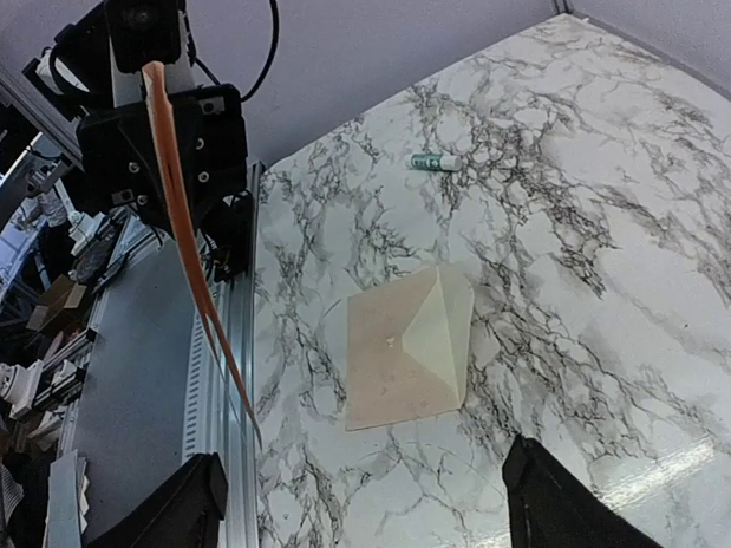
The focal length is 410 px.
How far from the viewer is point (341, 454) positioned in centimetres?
35.9

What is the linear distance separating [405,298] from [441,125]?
0.992 feet

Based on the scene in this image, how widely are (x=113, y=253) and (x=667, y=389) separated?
126.3cm

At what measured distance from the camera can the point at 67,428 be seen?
647mm

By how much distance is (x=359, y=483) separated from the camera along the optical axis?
13.10 inches

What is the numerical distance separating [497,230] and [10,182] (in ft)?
3.621

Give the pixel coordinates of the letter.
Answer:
[187,237]

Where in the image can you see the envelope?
[406,347]

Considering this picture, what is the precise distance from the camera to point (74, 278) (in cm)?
238.8

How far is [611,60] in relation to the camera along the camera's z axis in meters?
0.483

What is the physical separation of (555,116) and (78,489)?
0.946 m

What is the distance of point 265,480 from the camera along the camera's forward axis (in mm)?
380

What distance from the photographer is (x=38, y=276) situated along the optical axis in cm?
282.4

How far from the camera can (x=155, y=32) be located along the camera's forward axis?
0.157m

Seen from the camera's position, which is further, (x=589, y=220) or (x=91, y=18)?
(x=589, y=220)

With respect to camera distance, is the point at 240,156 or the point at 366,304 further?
the point at 366,304

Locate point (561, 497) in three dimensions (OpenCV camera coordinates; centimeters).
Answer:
(4.0, 4.5, 6.7)

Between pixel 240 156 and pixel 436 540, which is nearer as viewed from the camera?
pixel 240 156

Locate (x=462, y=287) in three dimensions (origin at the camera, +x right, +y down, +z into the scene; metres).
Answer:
(0.098, 0.014, 0.404)
